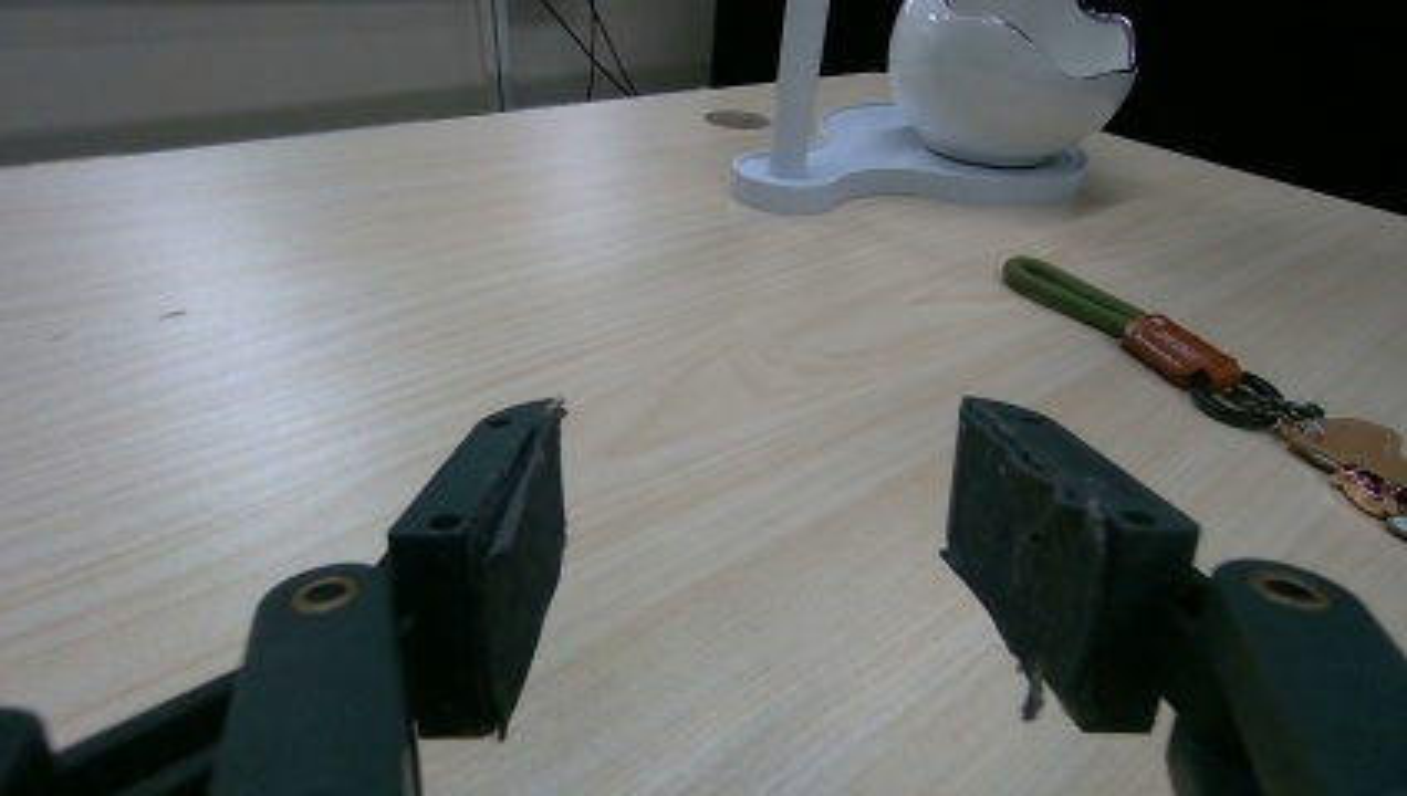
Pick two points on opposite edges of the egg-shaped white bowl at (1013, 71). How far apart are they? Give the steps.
Actual span ≈ 12.4 cm
Edges: (890, 82), (1133, 82)
Span in pixels = 1133 - 890 = 243 px
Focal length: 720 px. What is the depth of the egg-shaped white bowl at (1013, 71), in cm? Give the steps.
Depth = focal length · actual span / span in pixels = 720 · 12.4 / 243 = 36.7 cm
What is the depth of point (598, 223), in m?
0.35
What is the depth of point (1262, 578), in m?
0.06
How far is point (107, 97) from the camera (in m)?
1.25
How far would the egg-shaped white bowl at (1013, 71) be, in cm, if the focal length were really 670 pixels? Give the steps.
Depth = focal length · actual span / span in pixels = 670 · 12.4 / 243 = 34.2 cm
